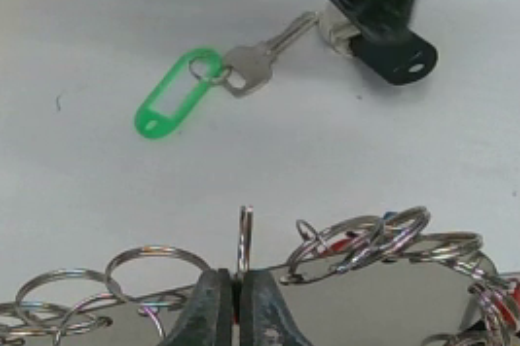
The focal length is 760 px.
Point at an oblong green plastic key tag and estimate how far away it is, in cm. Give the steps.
Pixel: (152, 121)
Opposite edges: (142, 135), (213, 51)
Size in the image = sqrt((213 - 142)^2 + (135 - 51)^2) = 110 px
Real size ≈ 4.9 cm
Distance from the camera = focal length * real size / size in the image = 760 * 4.9 / 110 = 33.9 cm
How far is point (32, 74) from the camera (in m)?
0.357
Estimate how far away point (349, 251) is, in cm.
15.5
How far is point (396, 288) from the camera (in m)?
0.159
